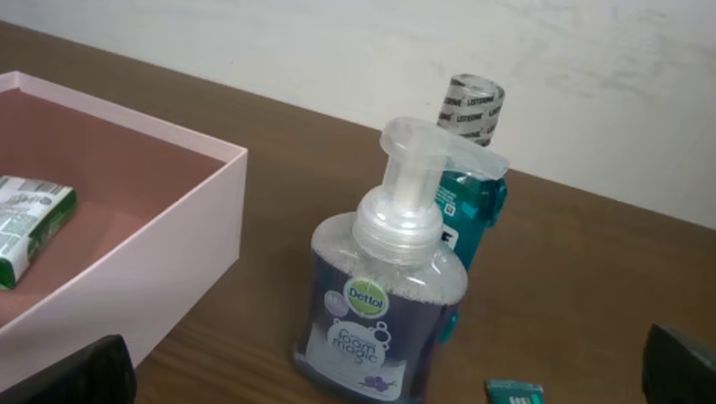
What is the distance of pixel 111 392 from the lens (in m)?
0.090

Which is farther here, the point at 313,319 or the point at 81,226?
the point at 81,226

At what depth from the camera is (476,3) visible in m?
0.546

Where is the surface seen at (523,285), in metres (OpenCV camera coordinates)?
(0.140, 0.070, 0.417)

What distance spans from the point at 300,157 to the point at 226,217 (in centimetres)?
21.0

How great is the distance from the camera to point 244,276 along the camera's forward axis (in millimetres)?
360

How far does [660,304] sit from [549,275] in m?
0.103

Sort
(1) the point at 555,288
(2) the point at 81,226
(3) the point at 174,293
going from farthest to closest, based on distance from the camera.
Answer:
(1) the point at 555,288
(2) the point at 81,226
(3) the point at 174,293

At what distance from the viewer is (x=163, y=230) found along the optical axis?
0.871 feet

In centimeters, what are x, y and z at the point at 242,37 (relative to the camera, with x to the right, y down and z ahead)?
(-14.9, -21.3, 63.4)

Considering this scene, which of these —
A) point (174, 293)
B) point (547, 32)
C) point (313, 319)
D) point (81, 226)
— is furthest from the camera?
point (547, 32)

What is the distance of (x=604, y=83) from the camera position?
0.551 metres

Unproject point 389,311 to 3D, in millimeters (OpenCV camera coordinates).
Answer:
(15, 53, 243)

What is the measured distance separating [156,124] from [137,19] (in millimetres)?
407

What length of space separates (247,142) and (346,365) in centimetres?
32.7

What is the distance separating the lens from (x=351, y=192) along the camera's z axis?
0.492 m

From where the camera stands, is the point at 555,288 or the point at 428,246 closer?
the point at 428,246

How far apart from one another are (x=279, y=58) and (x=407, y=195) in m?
0.461

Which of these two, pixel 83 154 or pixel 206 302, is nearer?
pixel 206 302

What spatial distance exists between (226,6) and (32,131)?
0.324 metres

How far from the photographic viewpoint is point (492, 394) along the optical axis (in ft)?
1.005

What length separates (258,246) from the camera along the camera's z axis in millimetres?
393

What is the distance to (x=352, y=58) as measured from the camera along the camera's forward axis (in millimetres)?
610
